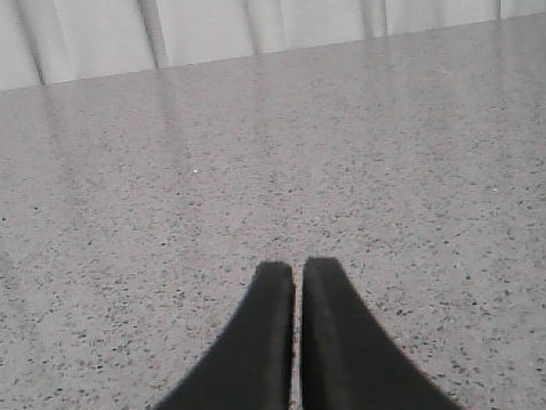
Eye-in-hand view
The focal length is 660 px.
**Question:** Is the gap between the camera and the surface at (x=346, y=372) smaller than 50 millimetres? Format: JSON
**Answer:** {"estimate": false}

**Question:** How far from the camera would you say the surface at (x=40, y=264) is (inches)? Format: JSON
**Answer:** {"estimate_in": 15.0}

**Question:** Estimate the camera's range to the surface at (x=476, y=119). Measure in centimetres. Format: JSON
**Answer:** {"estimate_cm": 47.3}

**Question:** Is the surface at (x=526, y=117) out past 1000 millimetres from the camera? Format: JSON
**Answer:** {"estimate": false}

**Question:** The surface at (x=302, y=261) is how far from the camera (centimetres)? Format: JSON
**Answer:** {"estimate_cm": 34.2}

